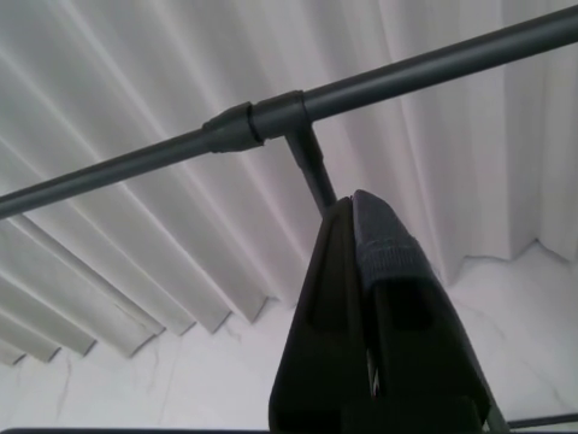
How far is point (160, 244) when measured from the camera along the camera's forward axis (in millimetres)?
1346

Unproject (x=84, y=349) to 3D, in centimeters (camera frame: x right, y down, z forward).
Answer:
(-90.7, 58.9, 180.3)

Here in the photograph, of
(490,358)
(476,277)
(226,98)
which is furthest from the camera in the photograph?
(476,277)

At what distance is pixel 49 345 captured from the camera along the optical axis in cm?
185.1

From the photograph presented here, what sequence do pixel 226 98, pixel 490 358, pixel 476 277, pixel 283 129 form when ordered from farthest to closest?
pixel 476 277 > pixel 490 358 > pixel 226 98 > pixel 283 129

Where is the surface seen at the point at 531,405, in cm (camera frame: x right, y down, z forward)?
(68.1, 53.1, 103.6)

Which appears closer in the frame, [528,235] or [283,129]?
[283,129]

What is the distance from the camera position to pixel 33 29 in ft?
2.824

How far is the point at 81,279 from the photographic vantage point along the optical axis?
1468mm

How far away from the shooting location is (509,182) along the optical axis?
1091 mm

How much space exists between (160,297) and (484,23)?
1.368 m

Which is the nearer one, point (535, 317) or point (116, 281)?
point (535, 317)

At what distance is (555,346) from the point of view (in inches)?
43.53

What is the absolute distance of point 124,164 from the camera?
0.333 meters

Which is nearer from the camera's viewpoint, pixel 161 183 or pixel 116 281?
pixel 161 183

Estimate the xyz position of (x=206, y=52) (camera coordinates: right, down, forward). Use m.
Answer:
(-0.184, -0.371, 0.895)

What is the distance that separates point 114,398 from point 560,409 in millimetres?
1557

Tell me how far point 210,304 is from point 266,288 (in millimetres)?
237

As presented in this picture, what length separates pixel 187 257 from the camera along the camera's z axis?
1323 millimetres

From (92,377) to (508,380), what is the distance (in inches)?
63.28

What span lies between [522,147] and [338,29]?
0.594 meters

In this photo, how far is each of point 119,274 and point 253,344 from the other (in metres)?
0.548

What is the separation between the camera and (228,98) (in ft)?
3.206
